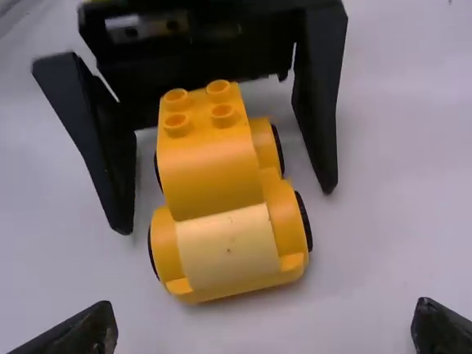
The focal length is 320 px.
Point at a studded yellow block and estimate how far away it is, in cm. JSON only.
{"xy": [227, 236], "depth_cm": 10.8}
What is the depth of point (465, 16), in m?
0.285
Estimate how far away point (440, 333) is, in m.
0.079
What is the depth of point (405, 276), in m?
0.129
